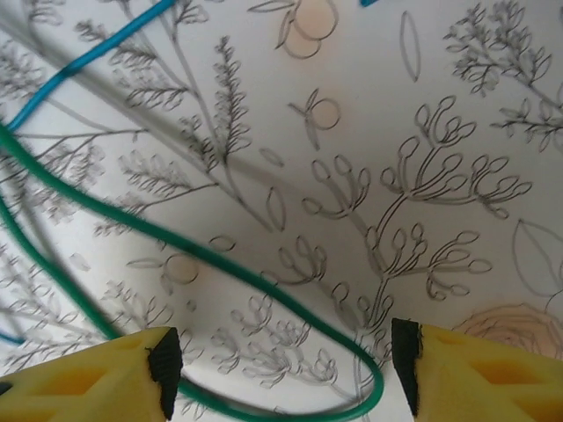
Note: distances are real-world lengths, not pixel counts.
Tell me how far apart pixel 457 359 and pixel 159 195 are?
0.077 m

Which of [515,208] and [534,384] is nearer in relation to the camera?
[534,384]

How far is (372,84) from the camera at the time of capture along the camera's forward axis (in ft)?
0.252

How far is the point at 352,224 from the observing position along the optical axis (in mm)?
88

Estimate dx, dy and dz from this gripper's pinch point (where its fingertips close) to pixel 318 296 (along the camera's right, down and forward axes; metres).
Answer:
(0.008, -0.012, 0.001)

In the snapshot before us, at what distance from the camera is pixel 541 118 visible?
78 mm

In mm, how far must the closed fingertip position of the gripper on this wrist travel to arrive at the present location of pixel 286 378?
19

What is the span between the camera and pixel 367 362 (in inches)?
4.01

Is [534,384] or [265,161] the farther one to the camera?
[265,161]

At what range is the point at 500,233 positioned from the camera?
88 millimetres

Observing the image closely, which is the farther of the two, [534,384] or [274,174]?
[274,174]

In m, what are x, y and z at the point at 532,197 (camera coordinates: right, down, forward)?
(0.062, -0.003, 0.085)

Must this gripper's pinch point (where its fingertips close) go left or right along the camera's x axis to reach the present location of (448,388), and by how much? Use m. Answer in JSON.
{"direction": "right", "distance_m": 0.031}

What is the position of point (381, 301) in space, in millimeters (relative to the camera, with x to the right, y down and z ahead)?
(27, 25, 95)

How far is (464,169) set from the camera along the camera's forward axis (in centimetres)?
8.3

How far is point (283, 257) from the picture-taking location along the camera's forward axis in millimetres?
91

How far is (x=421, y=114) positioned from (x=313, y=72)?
0.088 ft

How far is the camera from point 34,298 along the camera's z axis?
0.096 metres

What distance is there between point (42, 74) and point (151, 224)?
4.2 centimetres

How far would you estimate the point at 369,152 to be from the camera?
0.082m

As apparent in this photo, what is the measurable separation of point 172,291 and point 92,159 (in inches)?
1.58

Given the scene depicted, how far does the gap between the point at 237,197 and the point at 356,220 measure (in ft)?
0.100

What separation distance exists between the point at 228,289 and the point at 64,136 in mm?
56

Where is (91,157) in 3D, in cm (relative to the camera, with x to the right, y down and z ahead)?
(-4.7, -1.3, 8.3)
